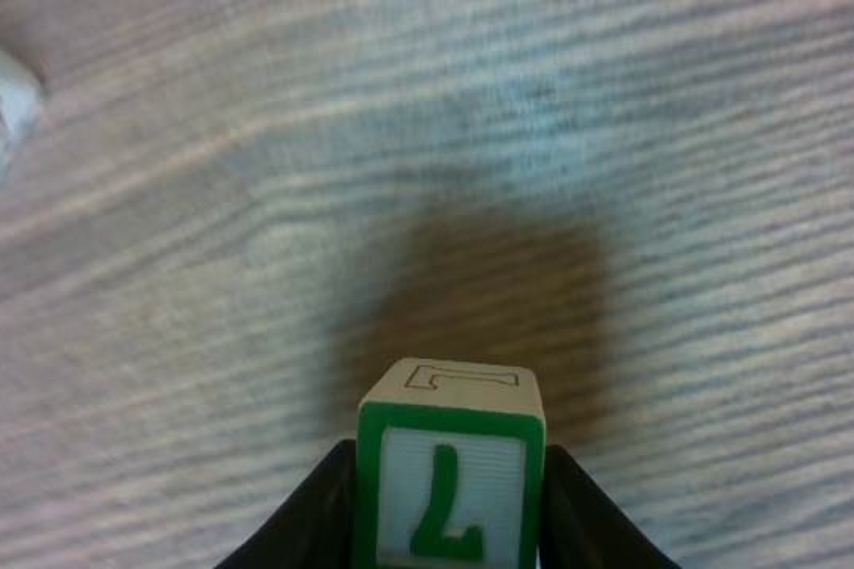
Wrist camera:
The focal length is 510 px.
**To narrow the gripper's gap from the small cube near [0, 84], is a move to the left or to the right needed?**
left

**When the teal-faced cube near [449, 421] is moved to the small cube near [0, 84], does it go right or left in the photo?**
left

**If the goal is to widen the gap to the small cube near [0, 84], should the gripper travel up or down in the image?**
down

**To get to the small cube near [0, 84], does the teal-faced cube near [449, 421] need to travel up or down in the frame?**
up

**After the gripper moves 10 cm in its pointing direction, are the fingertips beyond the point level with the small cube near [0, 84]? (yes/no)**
yes

